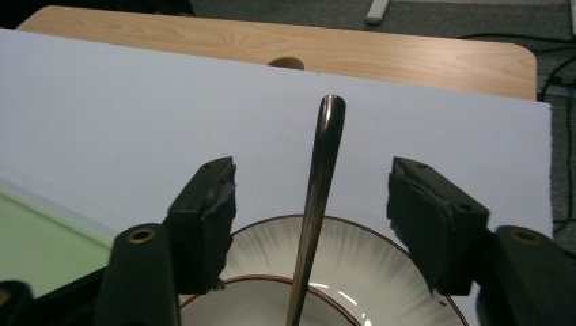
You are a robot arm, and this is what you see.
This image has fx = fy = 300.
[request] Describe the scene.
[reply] Two dark gripper jaws are open on either side of a shiny metal handle that rises from a pair of pale, dark-rimmed dishes. The dishes are on a white surface, with something light green to the left. Behind are a light wooden edge, a grey floor and some black cables.
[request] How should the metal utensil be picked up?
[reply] Close the jaws gently around its upright handle and lift slowly so it doesn't knock the dishes.
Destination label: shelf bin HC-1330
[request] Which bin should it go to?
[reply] It should go to bin HC-1330.
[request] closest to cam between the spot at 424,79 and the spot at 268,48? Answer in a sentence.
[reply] The spot at 424,79 is closest.
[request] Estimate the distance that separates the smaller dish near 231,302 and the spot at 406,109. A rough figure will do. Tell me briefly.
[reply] Best guess: 211 mm.
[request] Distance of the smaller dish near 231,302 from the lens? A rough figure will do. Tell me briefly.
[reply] 154 mm or so.
